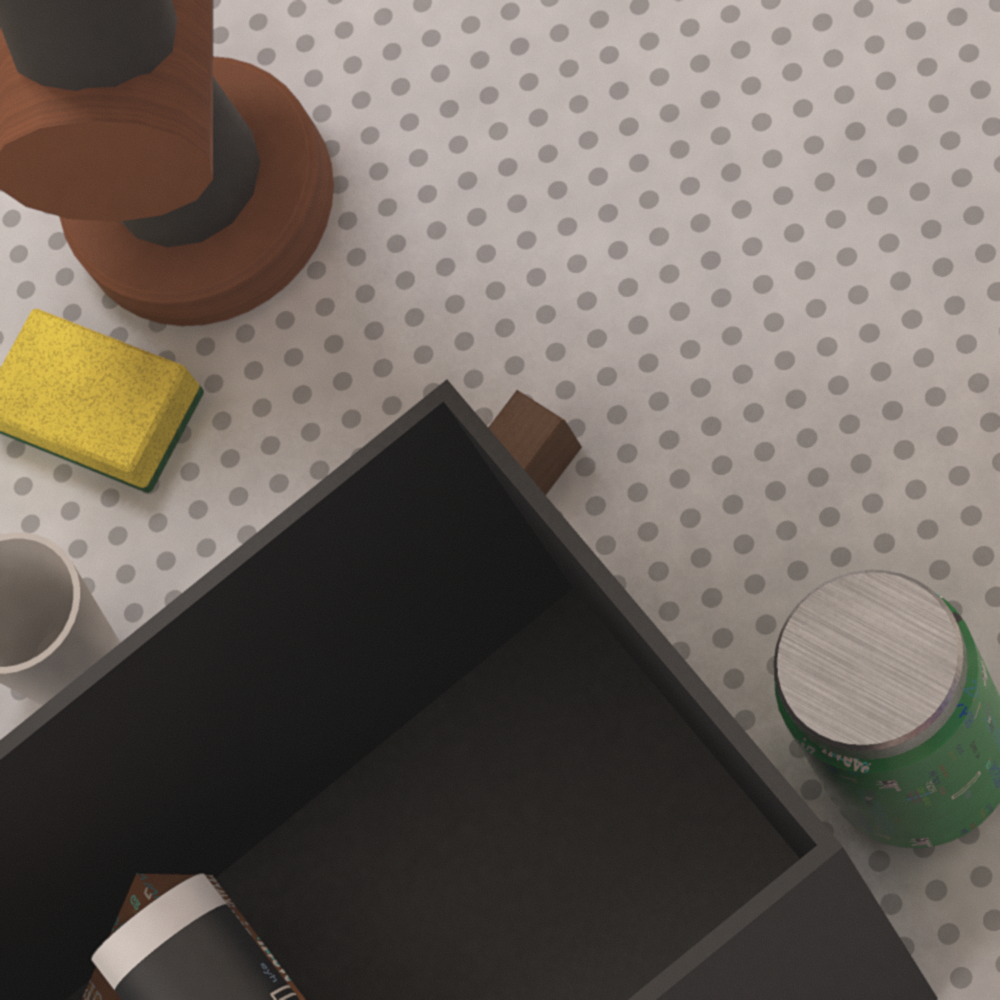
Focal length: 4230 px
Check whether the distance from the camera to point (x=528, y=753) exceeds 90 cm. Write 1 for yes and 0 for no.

1

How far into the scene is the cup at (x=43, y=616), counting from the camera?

194 cm

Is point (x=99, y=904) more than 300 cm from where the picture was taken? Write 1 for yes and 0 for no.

0

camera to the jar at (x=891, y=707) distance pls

170 cm

